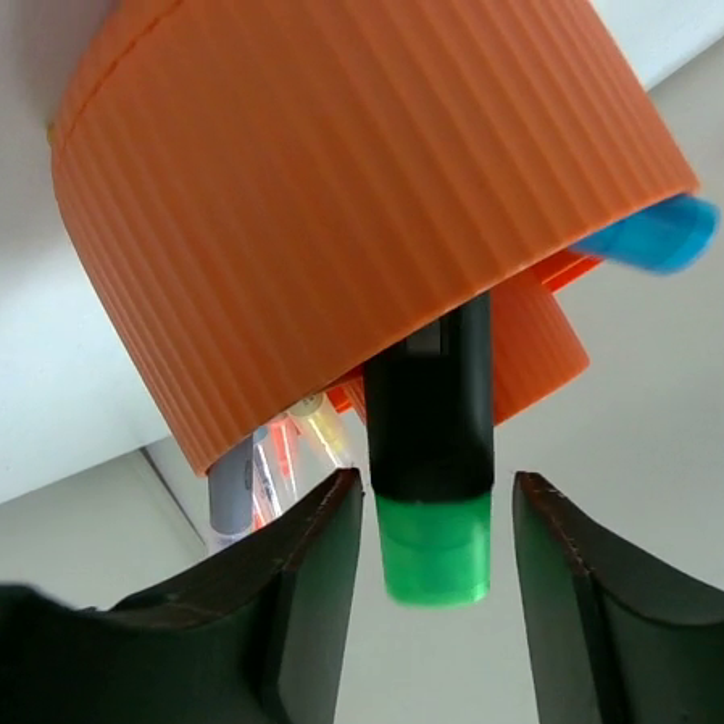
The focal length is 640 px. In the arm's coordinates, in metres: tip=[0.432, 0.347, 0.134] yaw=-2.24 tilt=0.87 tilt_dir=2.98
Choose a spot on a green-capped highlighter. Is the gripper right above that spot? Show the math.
Green-capped highlighter: pixel (429, 382)
Going straight down, the gripper lands at: (433, 473)
Error right in the image: about 0.010 m
Error up in the image: about 0.018 m
Image right, in the arm's axes = (cos(yaw), sin(yaw)) = (cos(-2.24), sin(-2.24)) = (-0.620, -0.784)
Image up, in the arm's axes = (-sin(yaw), cos(yaw)) = (0.784, -0.620)
Move = error right * image right + error up * image up = 0.010 * (-0.620, -0.784) + 0.018 * (0.784, -0.620) = (0.008, -0.019) m
New position = tip + move = (0.432, 0.347) + (0.008, -0.019) = (0.440, 0.328) m
Distance to move = sqrt(0.008^2 + (-0.019)^2) = 0.021 m
Lined up (within 0.02 m)? 0.021 >= 0.02, so no
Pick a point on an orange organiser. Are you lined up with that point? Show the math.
Orange organiser: pixel (294, 181)
Going straight down, the gripper lands at: (433, 473)
Error right in the image: about 0.009 m, after correcting for the viewing angle (in raw pixels, the point is left of the landing spot)
Error up in the image: about 0.044 m
Image right, in the arm's axes = (cos(yaw), sin(yaw)) = (cos(-2.24), sin(-2.24)) = (-0.620, -0.784)
Image up, in the arm's axes = (-sin(yaw), cos(yaw)) = (0.784, -0.620)
Move = error right * image right + error up * image up = 0.009 * (-0.620, -0.784) + 0.044 * (0.784, -0.620) = (0.029, -0.034) m
New position = tip + move = (0.432, 0.347) + (0.029, -0.034) = (0.461, 0.313) m
Distance to move = sqrt(0.029^2 + (-0.034)^2) = 0.045 m
Lined up (within 0.02 m)? 0.045 >= 0.02, so no
